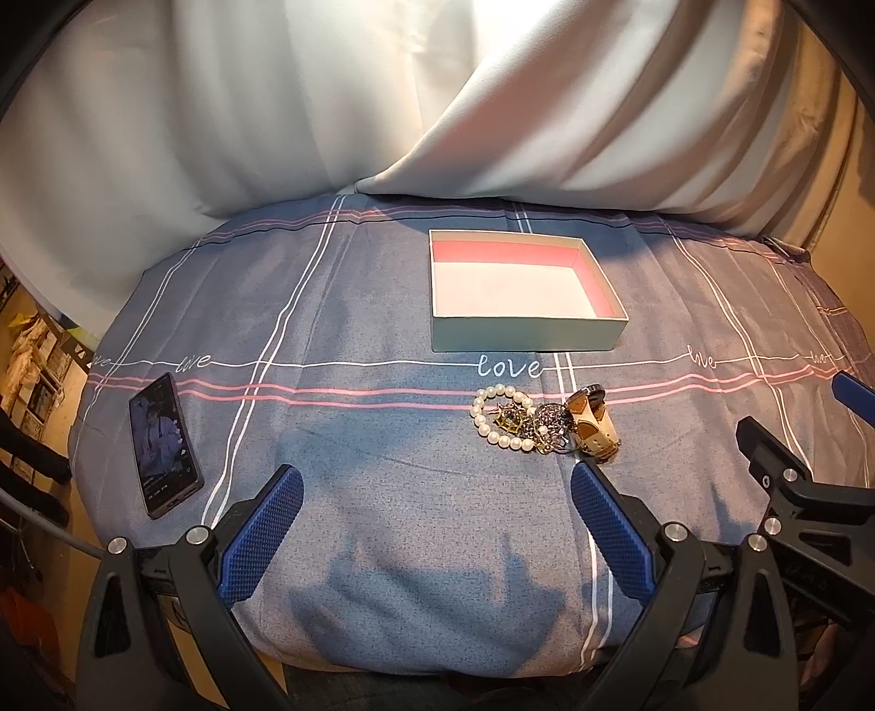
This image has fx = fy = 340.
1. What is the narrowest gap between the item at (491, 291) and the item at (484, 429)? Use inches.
~1.5 inches.
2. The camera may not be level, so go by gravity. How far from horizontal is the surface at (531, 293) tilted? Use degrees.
~4 deg.
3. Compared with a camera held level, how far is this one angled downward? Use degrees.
~49 deg.
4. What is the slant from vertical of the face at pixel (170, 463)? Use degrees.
~88 deg.
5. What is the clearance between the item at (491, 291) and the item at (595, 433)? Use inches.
~2.6 inches.
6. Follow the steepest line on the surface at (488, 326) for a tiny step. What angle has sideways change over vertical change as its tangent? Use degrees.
~1 deg.
